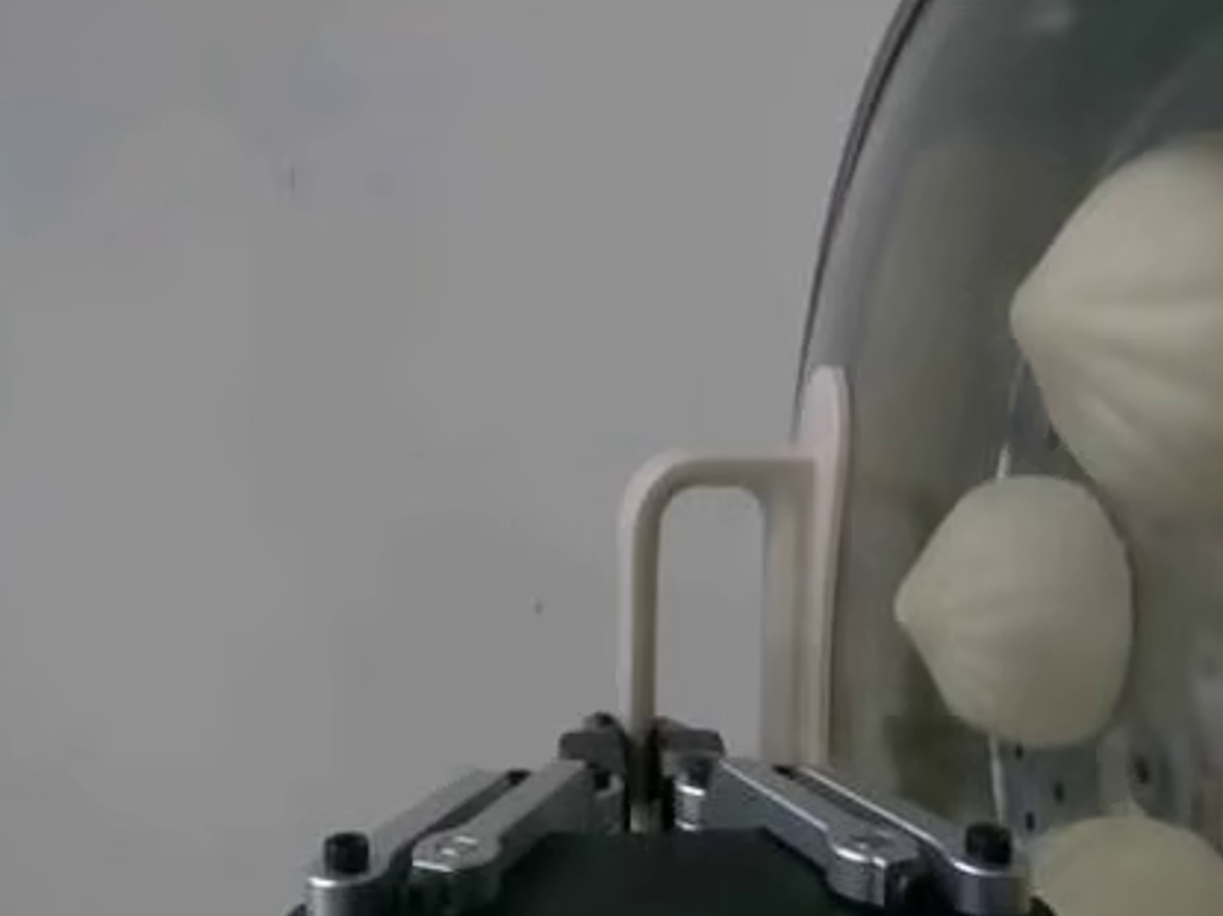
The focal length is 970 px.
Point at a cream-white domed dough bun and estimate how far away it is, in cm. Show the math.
Position in the image: (1012, 608)
Endpoints: (929, 669), (1128, 559)
Span in the image = √((1128 − 929)² + (669 − 559)²) = 227 px
Actual span ≈ 6.0 cm
Depth = focal length × actual span ÷ span in the image = 970 × 6.0 ÷ 227 = 25.6 cm
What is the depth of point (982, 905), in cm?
14.8
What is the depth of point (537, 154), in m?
0.498
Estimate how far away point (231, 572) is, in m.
0.529
